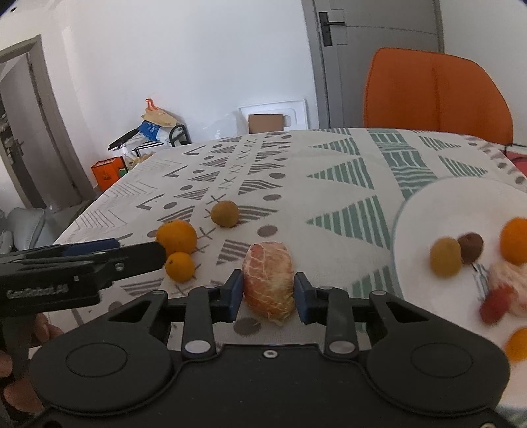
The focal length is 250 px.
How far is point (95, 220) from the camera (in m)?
0.304
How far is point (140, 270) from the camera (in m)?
0.137
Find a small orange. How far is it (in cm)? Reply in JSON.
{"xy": [180, 269], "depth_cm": 18.3}
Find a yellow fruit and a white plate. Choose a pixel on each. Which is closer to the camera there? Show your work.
Yellow fruit: pixel (226, 211), depth ≈ 23.0 cm
White plate: pixel (451, 207), depth ≈ 16.8 cm
Depths: 16.8 < 23.0
Closer to the camera: white plate
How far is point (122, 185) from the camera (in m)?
0.386
